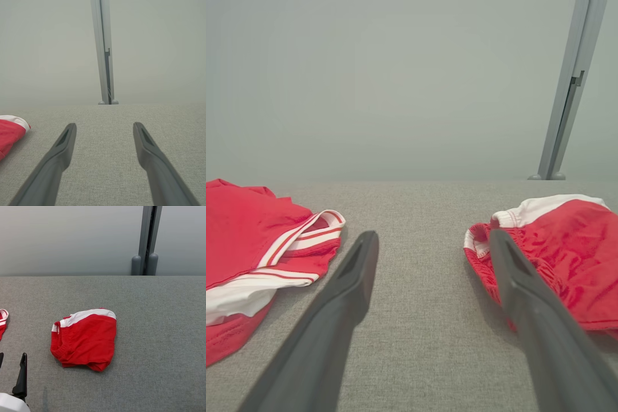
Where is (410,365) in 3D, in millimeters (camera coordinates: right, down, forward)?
(-1, 121, 207)

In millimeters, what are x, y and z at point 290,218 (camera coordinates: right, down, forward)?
(-139, 15, 337)

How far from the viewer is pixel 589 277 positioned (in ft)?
0.652

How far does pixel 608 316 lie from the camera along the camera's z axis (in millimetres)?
176

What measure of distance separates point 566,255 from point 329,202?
32.8cm

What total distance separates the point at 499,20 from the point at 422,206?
1.552ft

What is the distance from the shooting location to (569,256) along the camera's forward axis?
0.227 meters

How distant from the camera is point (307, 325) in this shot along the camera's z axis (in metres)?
0.067

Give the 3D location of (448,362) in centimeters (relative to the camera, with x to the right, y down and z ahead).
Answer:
(2.7, 12.0, 20.5)

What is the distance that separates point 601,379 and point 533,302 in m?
0.022

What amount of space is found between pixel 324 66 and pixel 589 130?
2.213ft

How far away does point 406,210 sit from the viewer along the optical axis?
39.0 cm

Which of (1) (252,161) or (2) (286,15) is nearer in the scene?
(2) (286,15)

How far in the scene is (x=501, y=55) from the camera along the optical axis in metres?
0.625

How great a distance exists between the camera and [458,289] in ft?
0.854

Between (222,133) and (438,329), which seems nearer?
(438,329)

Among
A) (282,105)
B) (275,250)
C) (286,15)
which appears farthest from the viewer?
(282,105)

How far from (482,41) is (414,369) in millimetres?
652

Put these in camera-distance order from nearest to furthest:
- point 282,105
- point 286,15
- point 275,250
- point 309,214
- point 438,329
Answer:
point 438,329
point 275,250
point 309,214
point 286,15
point 282,105

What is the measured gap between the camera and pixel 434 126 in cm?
71.7

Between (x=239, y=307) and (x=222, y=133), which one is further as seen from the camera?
(x=222, y=133)

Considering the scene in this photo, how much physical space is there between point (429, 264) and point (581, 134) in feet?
2.148

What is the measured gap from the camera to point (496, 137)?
2.370 feet
